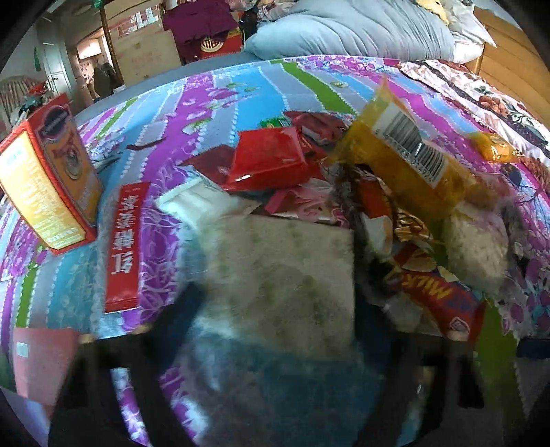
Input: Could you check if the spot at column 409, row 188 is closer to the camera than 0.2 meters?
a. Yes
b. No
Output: a
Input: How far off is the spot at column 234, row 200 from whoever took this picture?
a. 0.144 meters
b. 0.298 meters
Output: a
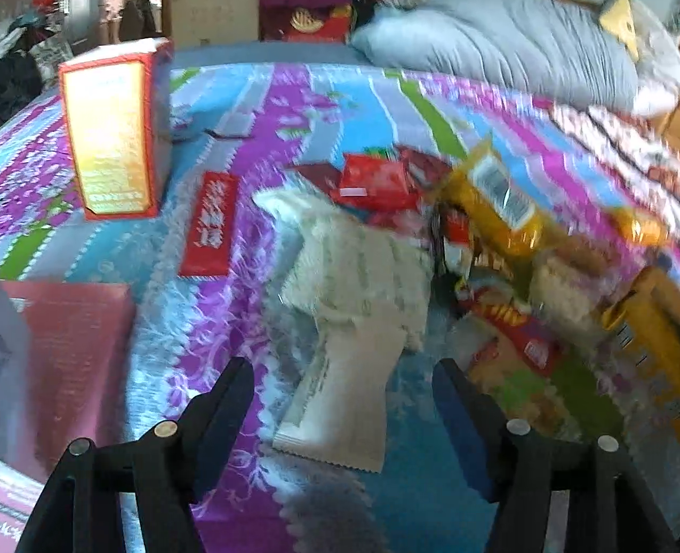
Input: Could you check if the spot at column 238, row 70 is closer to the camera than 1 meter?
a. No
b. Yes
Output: b
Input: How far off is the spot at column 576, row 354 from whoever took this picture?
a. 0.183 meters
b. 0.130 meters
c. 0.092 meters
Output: a
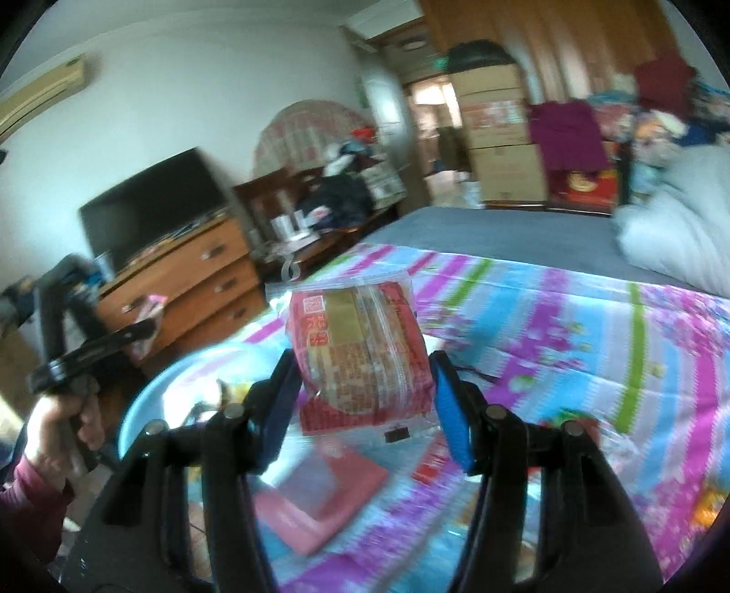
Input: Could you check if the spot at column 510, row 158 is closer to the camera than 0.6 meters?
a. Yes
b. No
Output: b
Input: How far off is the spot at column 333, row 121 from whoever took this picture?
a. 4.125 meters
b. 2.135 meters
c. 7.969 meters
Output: b
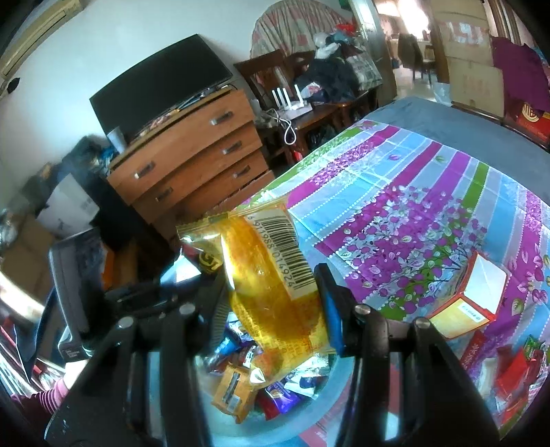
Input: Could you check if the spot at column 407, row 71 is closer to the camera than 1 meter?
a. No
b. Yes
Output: a
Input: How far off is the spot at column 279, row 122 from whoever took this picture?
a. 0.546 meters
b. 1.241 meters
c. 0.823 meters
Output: b
